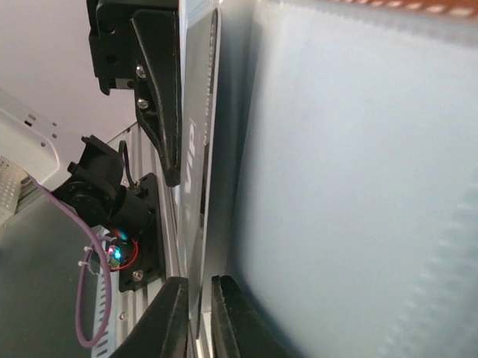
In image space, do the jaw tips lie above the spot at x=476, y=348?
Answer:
Yes.
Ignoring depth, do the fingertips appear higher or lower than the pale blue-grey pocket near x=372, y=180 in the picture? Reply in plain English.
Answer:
The fingertips are lower in the picture.
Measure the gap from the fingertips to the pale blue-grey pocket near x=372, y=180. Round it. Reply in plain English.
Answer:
Distance from the fingertips to the pale blue-grey pocket near x=372, y=180: 0.06 m.
